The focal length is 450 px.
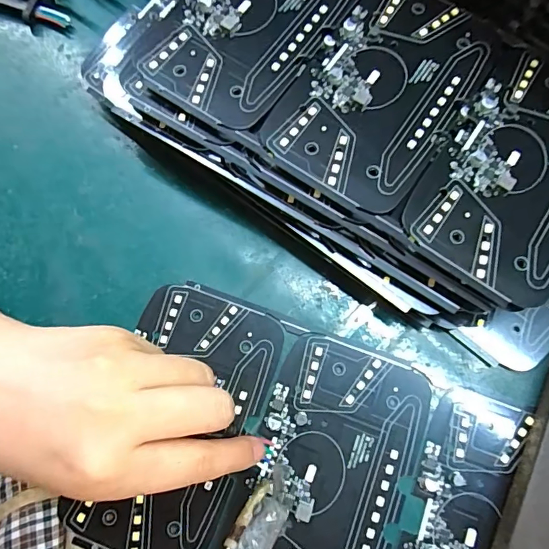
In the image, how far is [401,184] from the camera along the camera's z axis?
213 millimetres

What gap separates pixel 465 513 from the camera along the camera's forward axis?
0.681 ft

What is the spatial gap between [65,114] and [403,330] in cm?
24.0

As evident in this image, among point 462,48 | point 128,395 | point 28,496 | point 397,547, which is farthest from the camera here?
point 28,496

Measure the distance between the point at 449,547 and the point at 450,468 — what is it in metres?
0.035

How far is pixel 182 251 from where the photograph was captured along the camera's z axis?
25.5cm

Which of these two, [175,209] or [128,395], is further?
[175,209]

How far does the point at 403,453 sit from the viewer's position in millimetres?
216

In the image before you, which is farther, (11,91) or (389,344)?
(11,91)

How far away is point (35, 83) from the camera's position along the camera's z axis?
0.290 metres

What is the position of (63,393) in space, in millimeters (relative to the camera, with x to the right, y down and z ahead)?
(-76, 43, 163)

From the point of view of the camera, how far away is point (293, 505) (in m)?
0.211

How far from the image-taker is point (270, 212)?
23.9 centimetres

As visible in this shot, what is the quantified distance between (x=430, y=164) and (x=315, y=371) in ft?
0.384

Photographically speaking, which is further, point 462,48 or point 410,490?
point 462,48

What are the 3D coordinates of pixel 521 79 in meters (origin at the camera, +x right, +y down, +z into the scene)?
(0.128, -0.100, 0.232)

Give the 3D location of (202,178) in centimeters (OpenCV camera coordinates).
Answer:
(-4.0, -5.4, 25.7)

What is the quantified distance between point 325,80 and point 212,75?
0.188 feet

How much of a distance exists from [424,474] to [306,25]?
0.237 metres

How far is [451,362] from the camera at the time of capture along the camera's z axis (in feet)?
0.753

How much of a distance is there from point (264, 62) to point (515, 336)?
0.631 feet

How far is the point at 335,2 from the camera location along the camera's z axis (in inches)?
9.73

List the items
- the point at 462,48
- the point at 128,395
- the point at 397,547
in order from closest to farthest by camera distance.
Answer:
the point at 128,395 → the point at 397,547 → the point at 462,48
